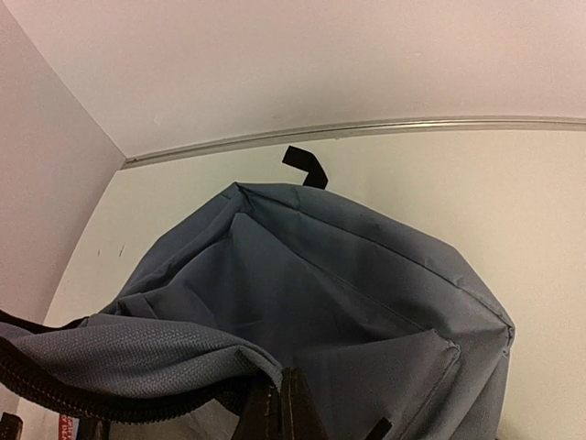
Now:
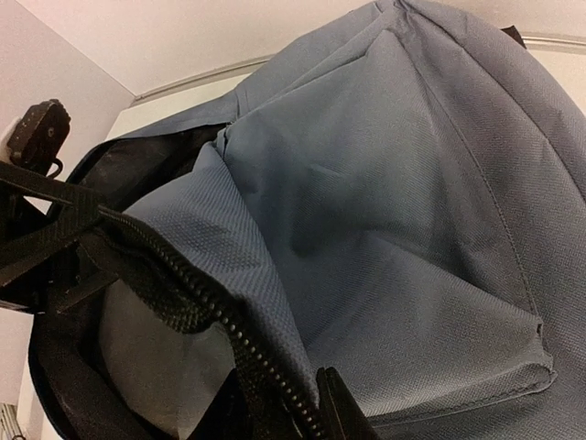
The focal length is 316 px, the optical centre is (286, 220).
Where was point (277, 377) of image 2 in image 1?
on the gripper
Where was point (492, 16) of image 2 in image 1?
[459, 105]
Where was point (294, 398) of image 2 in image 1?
on the gripper
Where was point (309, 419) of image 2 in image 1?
on the gripper
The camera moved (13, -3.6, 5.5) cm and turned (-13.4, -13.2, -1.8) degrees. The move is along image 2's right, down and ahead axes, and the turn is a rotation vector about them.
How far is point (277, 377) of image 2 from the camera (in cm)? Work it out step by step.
In image 1: it moves with the camera, so can't triangulate
Depth by eye ≈ 7.6 cm
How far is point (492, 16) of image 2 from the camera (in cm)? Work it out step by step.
In image 1: (459, 105)
Lens distortion: too large to triangulate
Depth by eye ≈ 21.6 cm
